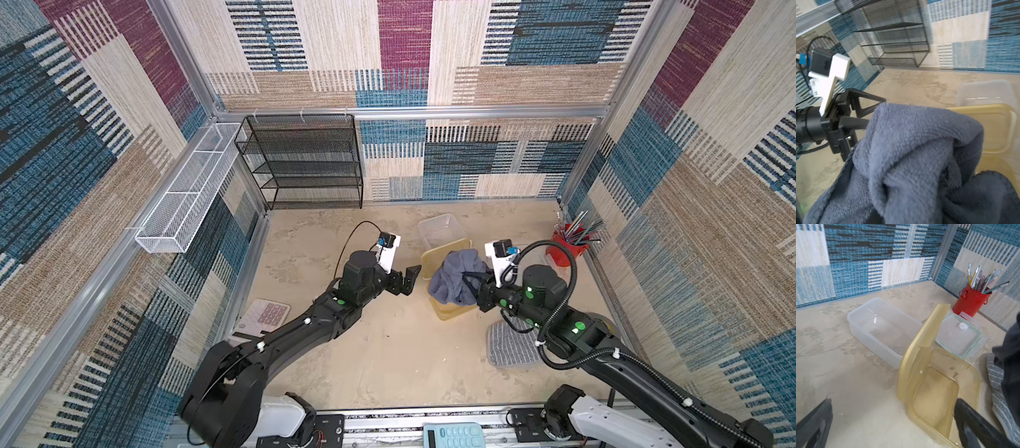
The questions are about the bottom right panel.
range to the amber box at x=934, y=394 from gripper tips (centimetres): 24.1
